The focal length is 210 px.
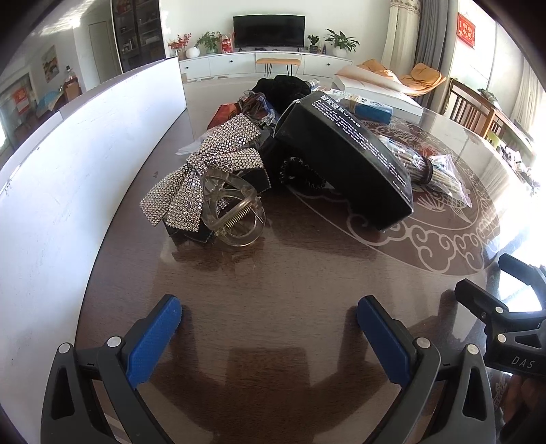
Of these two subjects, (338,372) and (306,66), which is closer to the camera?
(338,372)

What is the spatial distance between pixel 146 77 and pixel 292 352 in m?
0.32

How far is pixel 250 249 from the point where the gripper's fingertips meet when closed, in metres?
0.03

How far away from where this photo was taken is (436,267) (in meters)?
0.12

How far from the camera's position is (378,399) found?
0.08 m

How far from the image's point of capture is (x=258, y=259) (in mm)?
129

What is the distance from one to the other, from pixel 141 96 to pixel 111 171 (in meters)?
0.11

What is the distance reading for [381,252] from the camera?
0.13 meters

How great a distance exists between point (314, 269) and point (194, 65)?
10.260 feet

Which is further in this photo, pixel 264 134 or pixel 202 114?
pixel 202 114

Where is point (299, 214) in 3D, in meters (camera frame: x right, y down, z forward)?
(0.023, -0.016, 0.148)

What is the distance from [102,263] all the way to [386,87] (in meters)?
0.61

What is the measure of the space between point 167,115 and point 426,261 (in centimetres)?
34.6

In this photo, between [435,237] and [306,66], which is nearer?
[435,237]

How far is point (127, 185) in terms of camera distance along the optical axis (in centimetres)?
17.4

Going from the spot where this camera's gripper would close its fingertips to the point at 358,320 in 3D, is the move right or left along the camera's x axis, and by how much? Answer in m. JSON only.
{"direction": "right", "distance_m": 0.050}

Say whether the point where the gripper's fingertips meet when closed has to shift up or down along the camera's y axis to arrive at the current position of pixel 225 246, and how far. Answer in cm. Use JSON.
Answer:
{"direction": "up", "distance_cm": 2.9}

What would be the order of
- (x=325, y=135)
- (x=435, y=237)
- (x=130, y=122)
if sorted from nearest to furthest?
(x=325, y=135)
(x=435, y=237)
(x=130, y=122)

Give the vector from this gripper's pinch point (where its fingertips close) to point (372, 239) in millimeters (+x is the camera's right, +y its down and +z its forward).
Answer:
(75, -33, 5)

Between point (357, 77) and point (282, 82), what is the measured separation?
34.4 centimetres

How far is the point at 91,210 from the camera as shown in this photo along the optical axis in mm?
129

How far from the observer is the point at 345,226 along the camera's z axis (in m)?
0.14

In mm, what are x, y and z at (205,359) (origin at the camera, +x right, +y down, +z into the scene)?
(-33, 64, 94)

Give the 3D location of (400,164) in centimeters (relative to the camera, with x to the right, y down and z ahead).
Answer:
(9.9, -5.4, 12.8)

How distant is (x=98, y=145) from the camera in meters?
0.13

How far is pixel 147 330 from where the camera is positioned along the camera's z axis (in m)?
0.07

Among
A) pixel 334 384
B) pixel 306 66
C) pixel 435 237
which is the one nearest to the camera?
pixel 334 384
